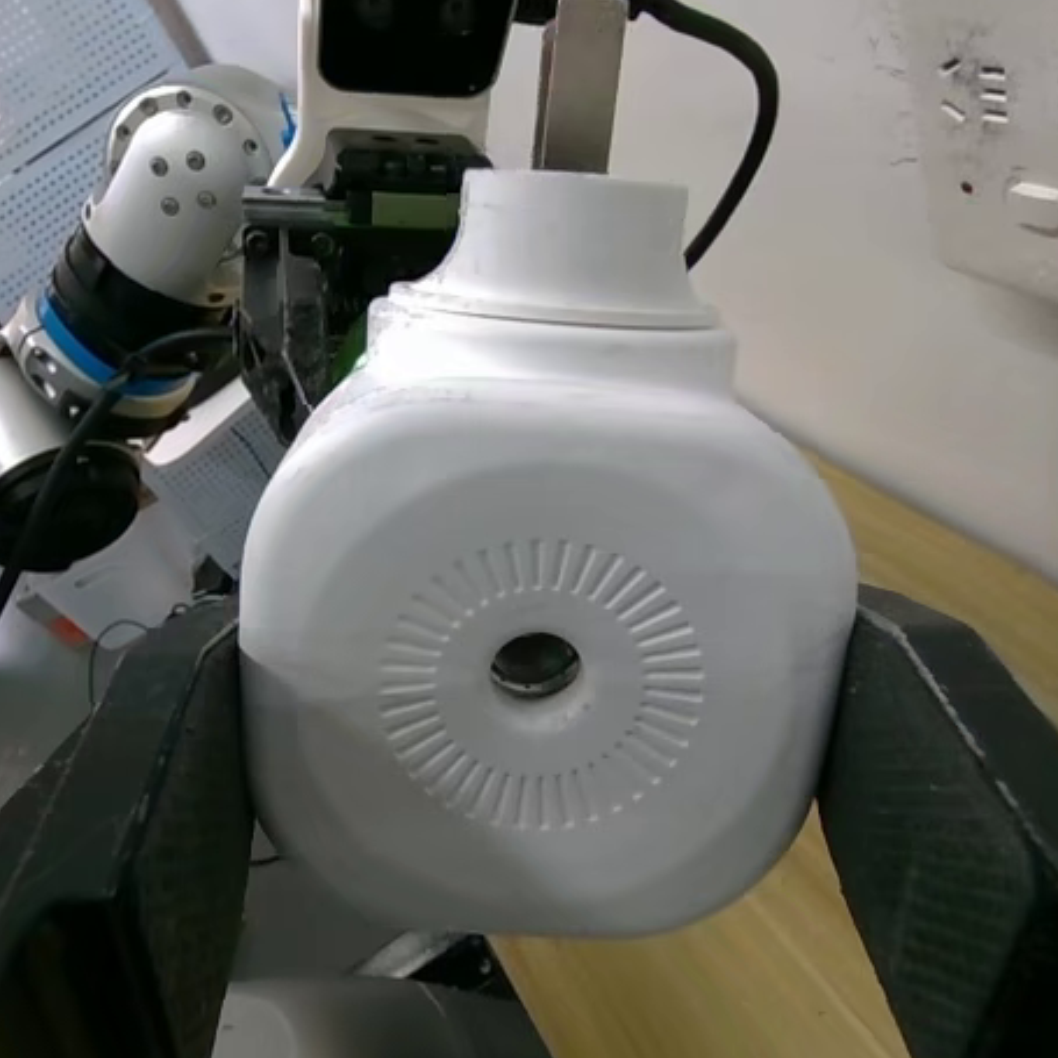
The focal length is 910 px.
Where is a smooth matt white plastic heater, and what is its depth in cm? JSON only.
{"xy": [547, 603], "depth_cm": 8.2}
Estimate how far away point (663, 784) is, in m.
0.085
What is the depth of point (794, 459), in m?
0.082
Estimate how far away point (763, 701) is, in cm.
8.3
